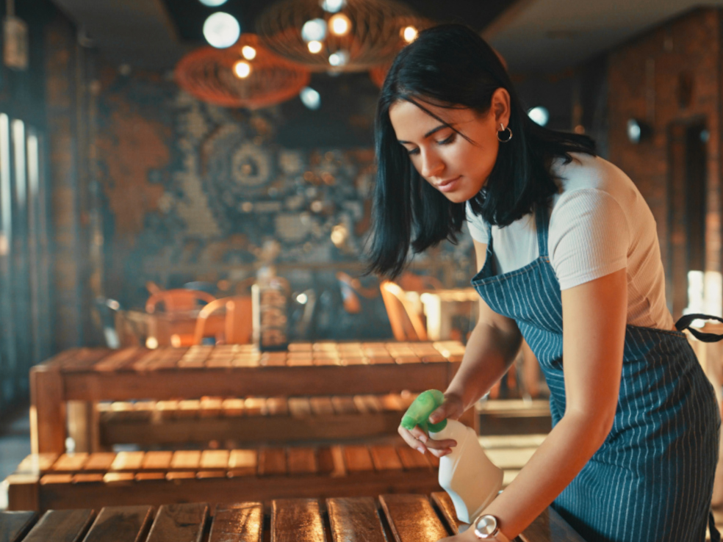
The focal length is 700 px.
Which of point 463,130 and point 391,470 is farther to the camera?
point 391,470

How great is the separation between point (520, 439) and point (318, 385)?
5.91 feet

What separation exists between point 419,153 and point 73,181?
633cm

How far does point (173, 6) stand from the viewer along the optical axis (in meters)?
6.66

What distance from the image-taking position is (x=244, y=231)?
8.60m

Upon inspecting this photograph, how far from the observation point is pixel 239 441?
3.51 meters

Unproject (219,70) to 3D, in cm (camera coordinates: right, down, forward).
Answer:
(-136, -192, 672)

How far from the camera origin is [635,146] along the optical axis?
25.1ft

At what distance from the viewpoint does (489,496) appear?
3.83ft

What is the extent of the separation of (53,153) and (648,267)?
6.57 metres

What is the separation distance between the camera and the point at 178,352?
120 inches

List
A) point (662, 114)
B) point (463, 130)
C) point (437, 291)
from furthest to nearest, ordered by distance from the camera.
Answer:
point (662, 114) → point (437, 291) → point (463, 130)

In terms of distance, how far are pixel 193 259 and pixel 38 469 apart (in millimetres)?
6236

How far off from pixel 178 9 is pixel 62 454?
527cm

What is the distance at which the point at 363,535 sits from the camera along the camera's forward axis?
4.00ft

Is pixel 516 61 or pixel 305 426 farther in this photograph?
pixel 516 61

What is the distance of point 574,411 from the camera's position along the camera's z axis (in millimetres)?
948

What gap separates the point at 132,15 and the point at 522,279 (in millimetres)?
5961

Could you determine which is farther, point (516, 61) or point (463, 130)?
point (516, 61)

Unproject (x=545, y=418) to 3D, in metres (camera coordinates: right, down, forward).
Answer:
(1.17, 0.94, 4.48)

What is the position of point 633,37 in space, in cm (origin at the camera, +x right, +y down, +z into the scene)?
(283, -242, 729)

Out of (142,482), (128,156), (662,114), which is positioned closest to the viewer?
(142,482)

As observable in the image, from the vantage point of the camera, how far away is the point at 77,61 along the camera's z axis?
6.94 meters
